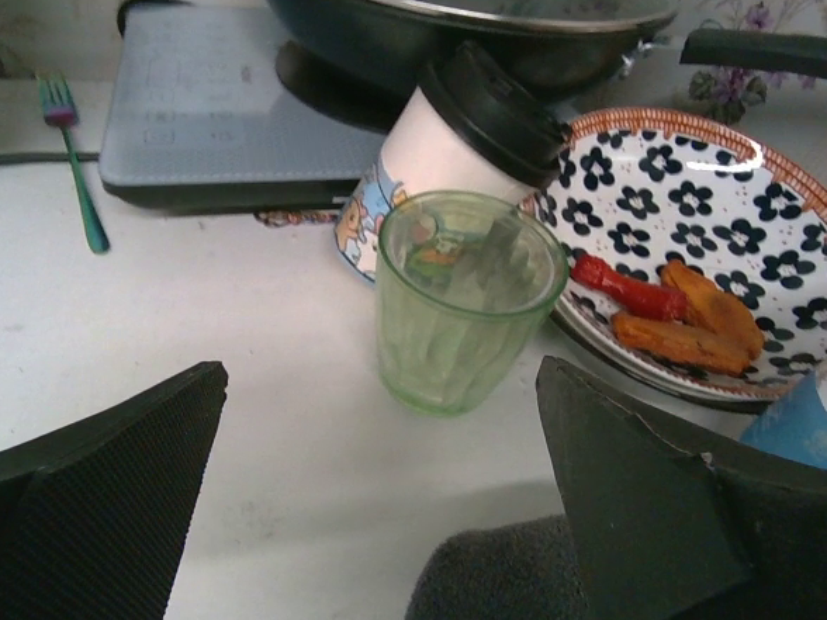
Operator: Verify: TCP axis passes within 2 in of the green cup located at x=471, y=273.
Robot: No.
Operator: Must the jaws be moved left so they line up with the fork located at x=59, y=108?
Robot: Yes.
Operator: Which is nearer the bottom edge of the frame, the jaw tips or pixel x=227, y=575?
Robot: Pixel x=227, y=575.
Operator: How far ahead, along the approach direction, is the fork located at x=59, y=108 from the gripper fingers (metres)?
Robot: 0.307 m.
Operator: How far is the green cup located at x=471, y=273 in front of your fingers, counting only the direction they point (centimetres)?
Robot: 11.8 cm.
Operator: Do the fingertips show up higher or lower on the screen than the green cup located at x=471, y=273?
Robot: Lower.
